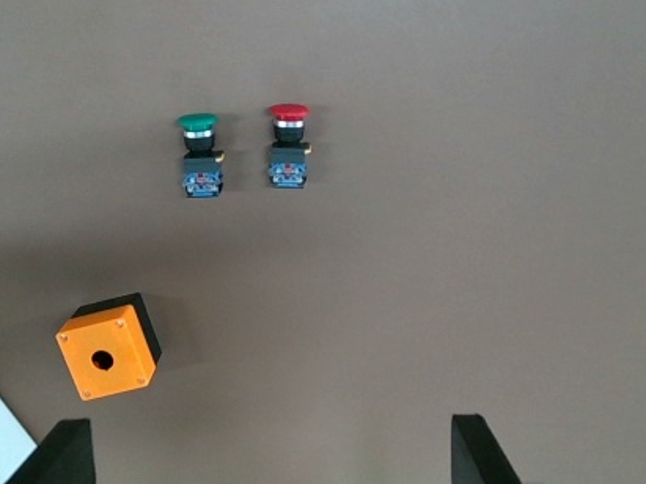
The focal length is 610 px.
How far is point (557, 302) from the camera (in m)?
0.662
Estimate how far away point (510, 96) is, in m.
0.602
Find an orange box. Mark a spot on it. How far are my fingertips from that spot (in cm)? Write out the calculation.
Where the fingertips would meet: pixel (273, 426), depth ≈ 16.4 cm
Orange box: pixel (109, 343), depth ≈ 60.0 cm
Forward = object depth - fingertip depth = 60.0 - 16.4 = 43.6 cm
Right of the fingertips ≈ -19.1 cm
Down from the fingertips ≈ 7.7 cm
Straight-line distance = √(forward² + right² + down²) = √(43.6² + (-19.1)² + 7.7²) = 48.2 cm
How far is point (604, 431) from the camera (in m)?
0.707
